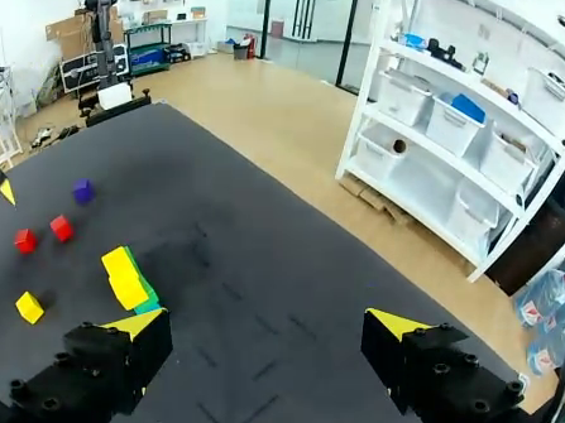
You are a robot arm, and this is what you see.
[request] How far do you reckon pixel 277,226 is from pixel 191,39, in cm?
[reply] 431.7 centimeters
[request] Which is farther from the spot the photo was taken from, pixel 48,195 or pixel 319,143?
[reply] Pixel 319,143
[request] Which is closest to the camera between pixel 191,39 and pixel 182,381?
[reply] Pixel 182,381
